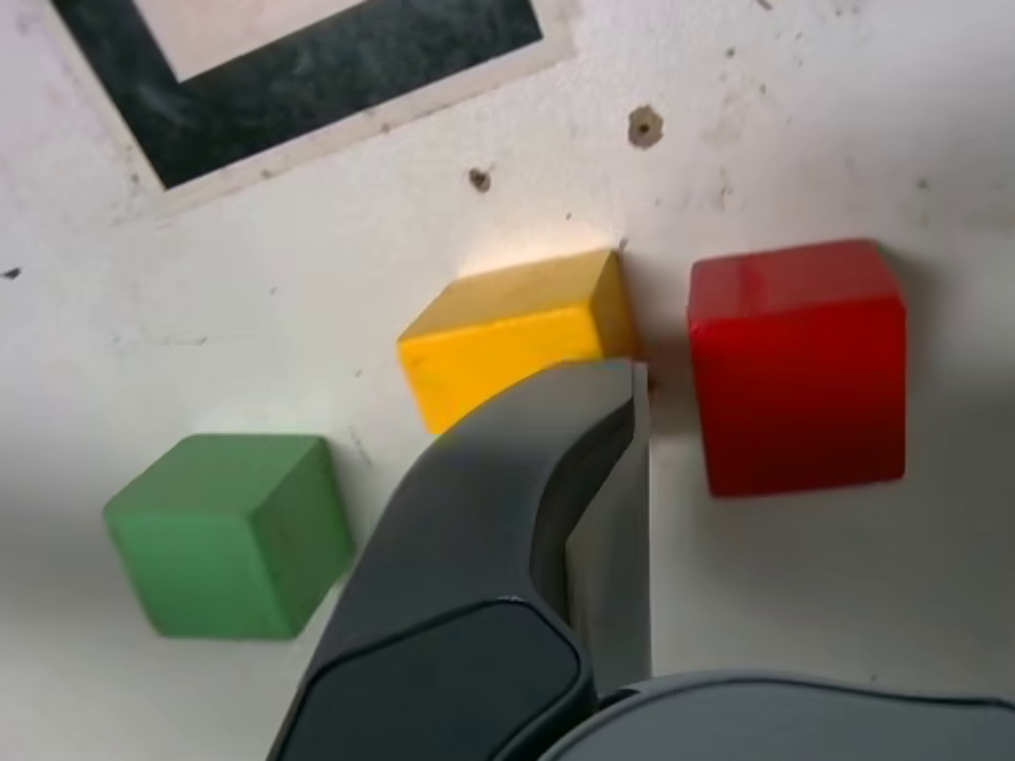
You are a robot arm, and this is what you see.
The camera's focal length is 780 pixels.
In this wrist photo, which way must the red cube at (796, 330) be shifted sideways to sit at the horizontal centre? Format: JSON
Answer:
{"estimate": "left"}
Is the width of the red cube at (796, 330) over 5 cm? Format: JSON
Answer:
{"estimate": false}
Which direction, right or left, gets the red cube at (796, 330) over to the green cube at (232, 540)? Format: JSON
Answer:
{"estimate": "left"}
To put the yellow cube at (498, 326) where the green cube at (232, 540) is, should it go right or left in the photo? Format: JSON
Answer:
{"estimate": "left"}
